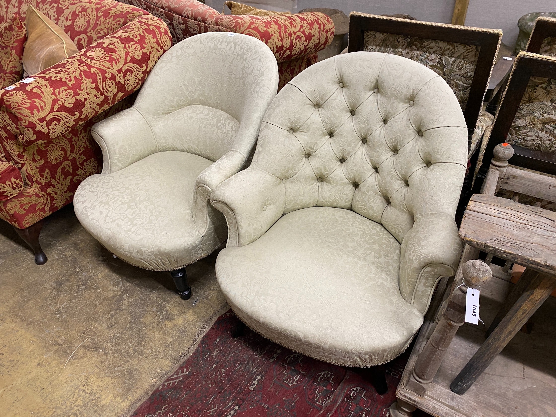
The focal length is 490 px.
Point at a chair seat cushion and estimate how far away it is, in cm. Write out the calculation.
Location: (323, 287)
Edges: (221, 252), (421, 322)
Apparent span = sqrt((421 - 221)**2 + (322 - 252)**2) = 212 px
True span ~ 59.7 cm
Depth = focal length * true span / apparent span = 490 * 59.7 / 212 = 138.0 cm
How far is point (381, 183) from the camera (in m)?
1.537
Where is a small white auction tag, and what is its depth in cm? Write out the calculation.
Location: (472, 306)
Edges: (471, 288), (472, 323)
Apparent span = sqrt((472 - 471)**2 + (323 - 288)**2) = 35 px
True span ~ 7.8 cm
Depth = focal length * true span / apparent span = 490 * 7.8 / 35 = 109.2 cm
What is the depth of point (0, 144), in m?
1.770
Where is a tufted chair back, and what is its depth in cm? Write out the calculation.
Location: (369, 143)
Edges: (271, 105), (462, 178)
Apparent span = sqrt((462 - 271)**2 + (178 - 105)**2) = 204 px
True span ~ 62.6 cm
Depth = focal length * true span / apparent span = 490 * 62.6 / 204 = 150.4 cm
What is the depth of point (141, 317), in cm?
177.9
